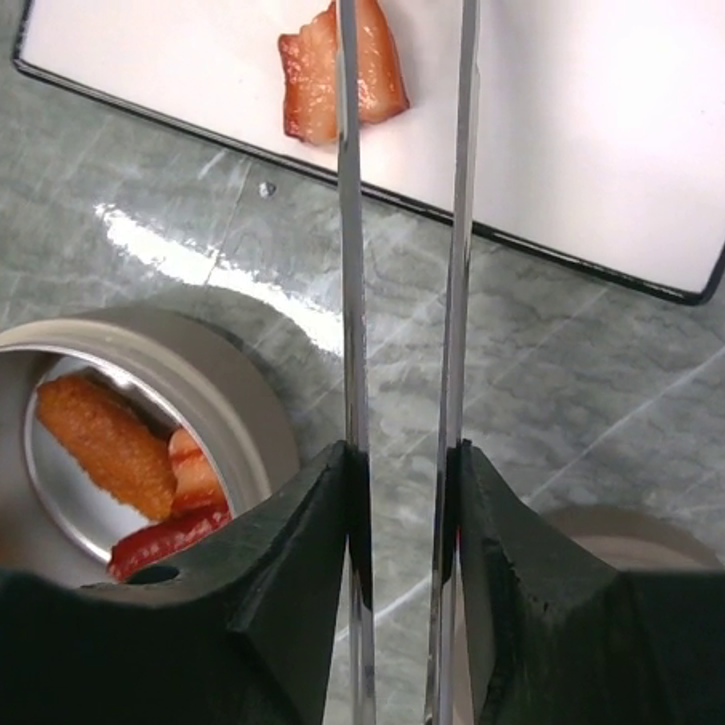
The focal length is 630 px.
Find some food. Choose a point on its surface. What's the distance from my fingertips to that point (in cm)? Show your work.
Where the fingertips would meet: at (402, 458), depth ≈ 14.9 cm
Food: at (80, 412), depth ≈ 21.2 cm
Forward = object depth − fingertip depth = 21.2 − 14.9 = 6.3 cm
Right of the fingertips ≈ -11.2 cm
Down from the fingertips ≈ -0.8 cm
Total distance = √(forward² + right² + down²) = √(6.3² + (-11.2)² + (-0.8)²) = 12.9 cm
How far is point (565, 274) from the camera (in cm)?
20.3
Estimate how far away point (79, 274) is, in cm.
22.4
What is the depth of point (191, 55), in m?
0.183
